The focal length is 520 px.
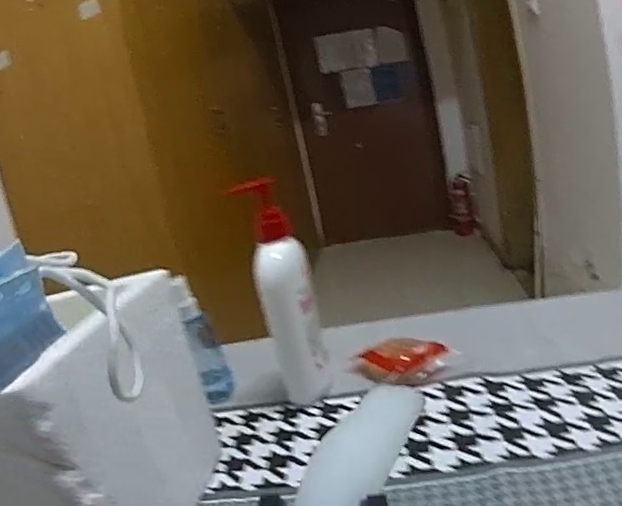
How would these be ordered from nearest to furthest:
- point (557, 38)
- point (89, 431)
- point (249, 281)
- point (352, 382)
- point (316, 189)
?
point (89, 431) → point (352, 382) → point (557, 38) → point (249, 281) → point (316, 189)

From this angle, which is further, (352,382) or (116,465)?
(352,382)

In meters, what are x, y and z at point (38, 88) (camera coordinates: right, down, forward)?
(-0.851, -0.575, 1.427)

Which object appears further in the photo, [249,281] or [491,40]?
[491,40]

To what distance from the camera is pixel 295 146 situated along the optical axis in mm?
3709

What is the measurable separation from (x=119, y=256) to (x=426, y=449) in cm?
140.0

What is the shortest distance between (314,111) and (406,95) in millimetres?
695

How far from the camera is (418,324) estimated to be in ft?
1.825

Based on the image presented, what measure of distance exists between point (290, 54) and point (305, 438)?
3756mm

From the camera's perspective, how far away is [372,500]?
0.363 feet

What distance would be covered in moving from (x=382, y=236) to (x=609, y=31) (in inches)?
117.91

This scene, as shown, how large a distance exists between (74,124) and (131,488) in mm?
1450

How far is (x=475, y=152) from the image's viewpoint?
3345mm

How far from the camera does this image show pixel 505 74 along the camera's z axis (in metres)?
2.516

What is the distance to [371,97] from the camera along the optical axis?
12.329 feet

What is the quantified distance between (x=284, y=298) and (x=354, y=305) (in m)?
2.379

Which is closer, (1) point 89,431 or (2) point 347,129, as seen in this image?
(1) point 89,431

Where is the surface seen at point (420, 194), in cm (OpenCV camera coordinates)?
(83.2, -46.8, 389.9)

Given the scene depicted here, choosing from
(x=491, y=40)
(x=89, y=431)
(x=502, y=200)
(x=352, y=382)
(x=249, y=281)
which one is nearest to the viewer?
(x=89, y=431)

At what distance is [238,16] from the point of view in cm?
267.6

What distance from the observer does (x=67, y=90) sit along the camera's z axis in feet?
4.660

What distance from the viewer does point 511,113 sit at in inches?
101.46

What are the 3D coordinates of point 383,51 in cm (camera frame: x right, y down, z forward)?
(52.4, -154.4, 364.8)
